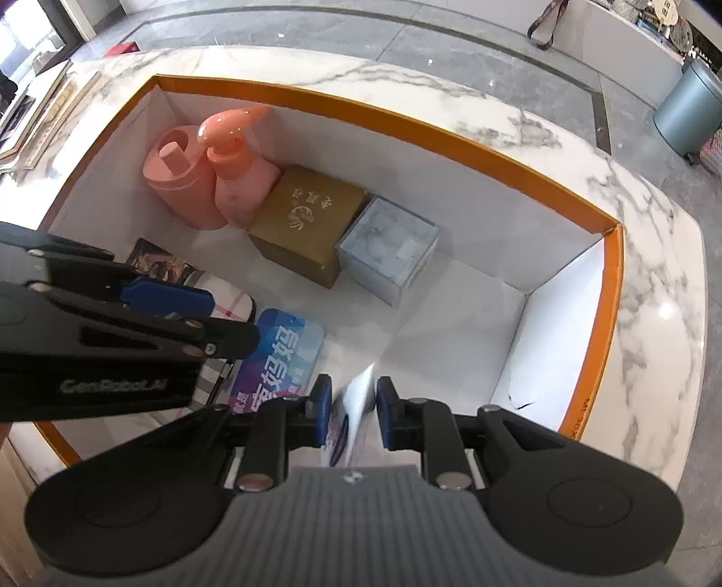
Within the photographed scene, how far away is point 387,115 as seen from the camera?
0.444 feet

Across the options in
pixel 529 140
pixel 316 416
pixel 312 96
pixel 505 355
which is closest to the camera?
pixel 316 416

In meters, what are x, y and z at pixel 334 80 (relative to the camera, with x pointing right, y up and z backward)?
(-0.021, 0.231, -0.293)

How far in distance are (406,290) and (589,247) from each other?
0.112 metres

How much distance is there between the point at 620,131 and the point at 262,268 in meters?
1.243

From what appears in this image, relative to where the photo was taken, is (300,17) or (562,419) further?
(300,17)

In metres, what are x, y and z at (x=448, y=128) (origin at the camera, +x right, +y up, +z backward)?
(0.085, 0.160, -0.270)

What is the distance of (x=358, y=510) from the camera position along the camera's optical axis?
0.159ft

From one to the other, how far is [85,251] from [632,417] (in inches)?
15.12

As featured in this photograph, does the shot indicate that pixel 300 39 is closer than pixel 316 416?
No

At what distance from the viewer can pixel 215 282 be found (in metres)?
0.216

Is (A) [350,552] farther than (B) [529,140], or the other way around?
(B) [529,140]

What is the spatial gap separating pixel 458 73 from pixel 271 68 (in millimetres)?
795

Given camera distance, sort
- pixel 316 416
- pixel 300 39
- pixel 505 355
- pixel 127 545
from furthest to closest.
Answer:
pixel 300 39
pixel 505 355
pixel 316 416
pixel 127 545

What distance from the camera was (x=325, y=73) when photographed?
0.975 feet

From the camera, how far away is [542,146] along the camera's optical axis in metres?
0.264

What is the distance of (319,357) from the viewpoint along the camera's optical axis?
220 mm

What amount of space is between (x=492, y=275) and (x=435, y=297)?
45 mm

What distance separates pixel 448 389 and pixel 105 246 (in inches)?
10.24

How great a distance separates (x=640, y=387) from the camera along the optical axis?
20.2 centimetres

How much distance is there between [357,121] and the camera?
0.147 meters

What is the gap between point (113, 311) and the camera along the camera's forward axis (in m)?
0.084

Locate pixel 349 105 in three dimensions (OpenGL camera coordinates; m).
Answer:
(-0.002, 0.092, -0.138)
